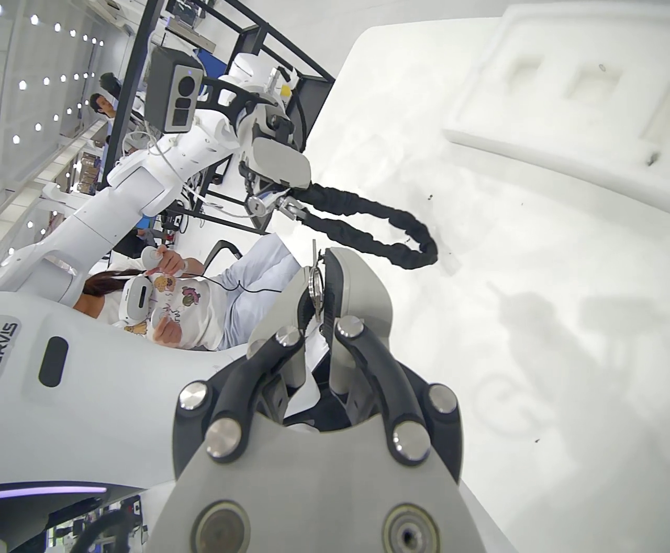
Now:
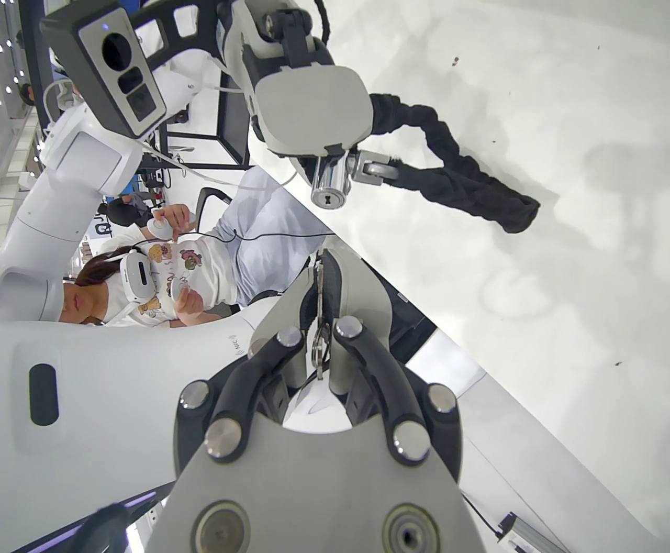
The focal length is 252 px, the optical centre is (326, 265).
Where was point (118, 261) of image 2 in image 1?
[124, 280]
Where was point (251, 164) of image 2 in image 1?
[267, 231]
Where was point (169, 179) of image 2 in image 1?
[186, 226]
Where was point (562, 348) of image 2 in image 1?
[496, 423]
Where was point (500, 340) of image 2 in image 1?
hidden
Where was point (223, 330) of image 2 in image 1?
[210, 358]
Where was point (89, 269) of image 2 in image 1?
[94, 281]
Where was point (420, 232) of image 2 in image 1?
[395, 309]
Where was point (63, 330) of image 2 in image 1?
[84, 317]
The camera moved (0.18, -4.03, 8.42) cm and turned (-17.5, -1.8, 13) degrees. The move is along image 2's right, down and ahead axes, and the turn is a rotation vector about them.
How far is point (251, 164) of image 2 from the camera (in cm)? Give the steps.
In image 1: (267, 231)
Lens distortion: small
Corrected for the turn = (267, 231) rotated by (17.5, 1.8, -13) degrees = (255, 163)
Disparity in x = 255 - 251 = 4 px, too small to triangulate
Depth by eye ≈ 113.9 cm
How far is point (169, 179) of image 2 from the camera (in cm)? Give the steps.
In image 1: (186, 226)
Lens distortion: small
Corrected for the turn = (186, 226) rotated by (17.5, 1.8, -13) degrees = (171, 178)
Disparity in x = 171 - 169 = 2 px, too small to triangulate
Depth by eye ≈ 382.4 cm
